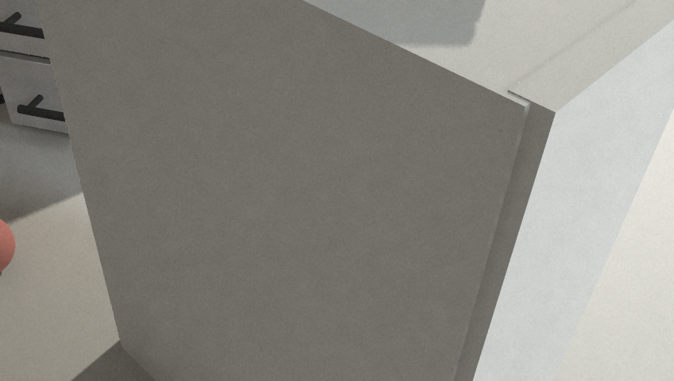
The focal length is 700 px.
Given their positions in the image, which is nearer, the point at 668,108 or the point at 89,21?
the point at 668,108

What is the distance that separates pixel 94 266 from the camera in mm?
740

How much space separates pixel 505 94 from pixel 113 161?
1.046ft

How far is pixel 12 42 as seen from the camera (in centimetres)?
82.3

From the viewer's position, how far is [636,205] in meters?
0.859

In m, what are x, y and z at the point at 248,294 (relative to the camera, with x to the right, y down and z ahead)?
(-0.053, 0.062, 0.418)

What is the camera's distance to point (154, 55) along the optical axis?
362 millimetres

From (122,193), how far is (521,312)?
0.291m

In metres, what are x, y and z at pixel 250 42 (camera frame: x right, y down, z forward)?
(-0.037, -0.064, 0.300)

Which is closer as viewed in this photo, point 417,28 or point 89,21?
point 417,28

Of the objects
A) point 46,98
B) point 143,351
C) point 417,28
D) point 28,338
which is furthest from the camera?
point 46,98

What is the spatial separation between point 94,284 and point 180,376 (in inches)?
7.53

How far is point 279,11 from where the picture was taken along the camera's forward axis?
27.8 centimetres

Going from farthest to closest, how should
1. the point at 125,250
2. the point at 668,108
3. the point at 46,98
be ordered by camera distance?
the point at 46,98 → the point at 125,250 → the point at 668,108

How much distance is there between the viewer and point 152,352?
1.991 feet

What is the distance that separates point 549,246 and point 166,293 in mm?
311

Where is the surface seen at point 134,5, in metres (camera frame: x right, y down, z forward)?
(-0.102, -0.094, 0.353)

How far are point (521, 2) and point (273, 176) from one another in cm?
13.9

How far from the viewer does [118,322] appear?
25.05 inches

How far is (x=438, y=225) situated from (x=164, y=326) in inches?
13.58

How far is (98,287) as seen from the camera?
2.357 feet

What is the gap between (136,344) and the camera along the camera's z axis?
2.063 ft
